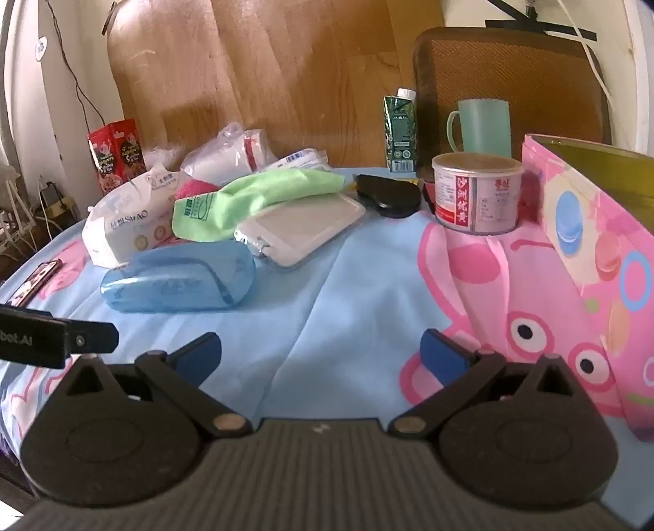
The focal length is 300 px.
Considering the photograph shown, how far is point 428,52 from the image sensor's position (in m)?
0.369

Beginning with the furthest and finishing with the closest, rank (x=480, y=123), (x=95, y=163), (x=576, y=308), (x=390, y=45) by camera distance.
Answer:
(x=95, y=163)
(x=390, y=45)
(x=480, y=123)
(x=576, y=308)

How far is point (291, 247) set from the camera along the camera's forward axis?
239 mm

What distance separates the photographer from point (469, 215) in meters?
0.224

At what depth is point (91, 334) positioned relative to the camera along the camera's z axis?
127 mm

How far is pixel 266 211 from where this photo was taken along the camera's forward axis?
0.267 metres

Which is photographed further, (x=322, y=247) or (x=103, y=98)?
(x=103, y=98)

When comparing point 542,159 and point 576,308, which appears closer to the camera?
point 576,308

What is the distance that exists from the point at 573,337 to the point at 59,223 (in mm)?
965

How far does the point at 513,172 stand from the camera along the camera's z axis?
198 millimetres

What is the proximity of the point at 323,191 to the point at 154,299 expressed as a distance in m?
0.177

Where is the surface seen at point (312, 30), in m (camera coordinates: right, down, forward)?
(-0.013, -0.398, 0.407)

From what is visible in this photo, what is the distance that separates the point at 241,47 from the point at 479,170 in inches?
19.67

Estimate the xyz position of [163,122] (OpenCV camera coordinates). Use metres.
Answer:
(-0.369, -0.333, 0.594)

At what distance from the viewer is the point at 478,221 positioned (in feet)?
0.729

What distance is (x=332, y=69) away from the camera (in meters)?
0.445

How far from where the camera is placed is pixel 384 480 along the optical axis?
4.1 centimetres

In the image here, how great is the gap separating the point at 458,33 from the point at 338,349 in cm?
49.1

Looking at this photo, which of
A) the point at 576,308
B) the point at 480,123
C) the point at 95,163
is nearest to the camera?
the point at 576,308

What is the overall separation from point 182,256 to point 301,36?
44.3cm

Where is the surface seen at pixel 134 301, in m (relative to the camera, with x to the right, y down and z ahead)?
(-0.148, 0.031, 0.210)

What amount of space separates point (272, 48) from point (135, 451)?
1.926 feet
